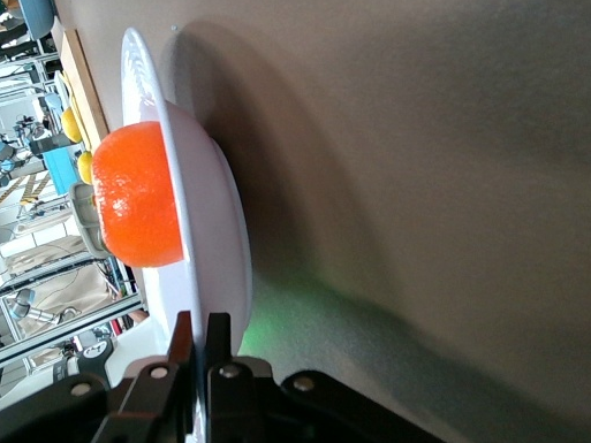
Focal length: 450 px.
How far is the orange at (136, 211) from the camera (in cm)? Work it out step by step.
Actual size ≈ 6.6 cm
Endpoints: (122, 128), (146, 266)
Size in pixels = √((146 - 122)² + (266 - 128)²) = 140 px
Distance = focal length · actual size / size in pixels = 450 · 6.6 / 140 = 21.2 cm
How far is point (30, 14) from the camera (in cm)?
83.1
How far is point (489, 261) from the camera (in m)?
0.093
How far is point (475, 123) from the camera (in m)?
0.085
